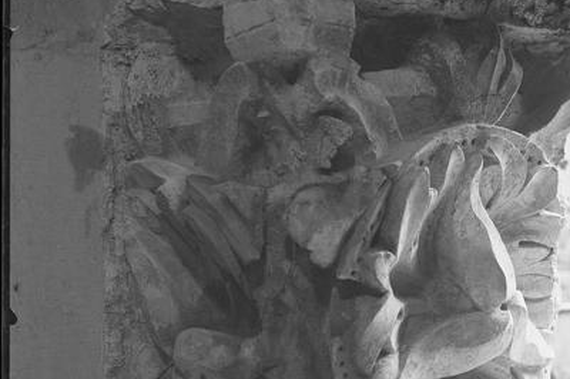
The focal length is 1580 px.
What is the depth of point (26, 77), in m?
1.35
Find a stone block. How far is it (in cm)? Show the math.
Position in the image: (289, 24)
Edges: (224, 33), (354, 16)
Size in the image = √((354 − 224)² + (33 − 16)²) = 131 px
Physical size ≈ 10.6 cm
Depth = focal length × physical size ÷ size in the image = 1580 × 10.6 ÷ 131 = 127.8 cm
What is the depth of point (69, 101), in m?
1.36
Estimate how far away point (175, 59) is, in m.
1.39
